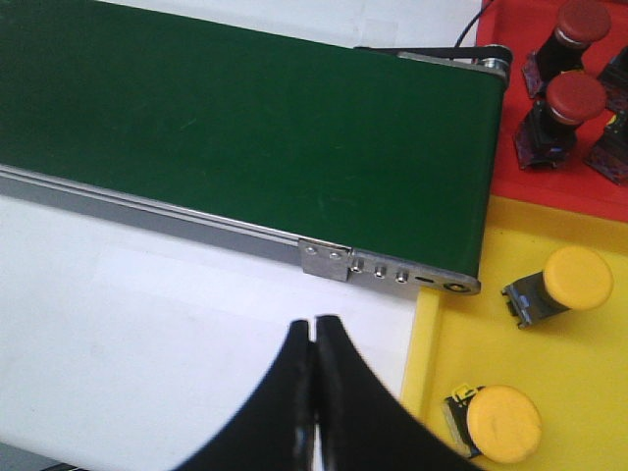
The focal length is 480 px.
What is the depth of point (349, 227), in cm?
30.2
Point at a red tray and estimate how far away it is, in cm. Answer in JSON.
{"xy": [520, 25], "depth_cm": 44.3}
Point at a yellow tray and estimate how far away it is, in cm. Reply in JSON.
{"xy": [567, 360], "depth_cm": 33.4}
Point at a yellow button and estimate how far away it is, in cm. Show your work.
Position in the image: (502, 417)
Opposite edges: (467, 424), (540, 424)
Size in pixels = 540 − 467 = 73 px
True size ≈ 3.7 cm
Depth = focal length × true size ÷ size in pixels = 480 × 3.7 ÷ 73 = 24.3 cm
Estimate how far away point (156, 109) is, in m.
0.338
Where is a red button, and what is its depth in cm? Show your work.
Position in the image: (583, 22)
Opposite edges: (557, 21), (609, 21)
Size in pixels = 609 − 557 = 52 px
True size ≈ 3.6 cm
Depth = focal length × true size ÷ size in pixels = 480 × 3.6 ÷ 52 = 33.2 cm
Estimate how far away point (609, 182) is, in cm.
38.2
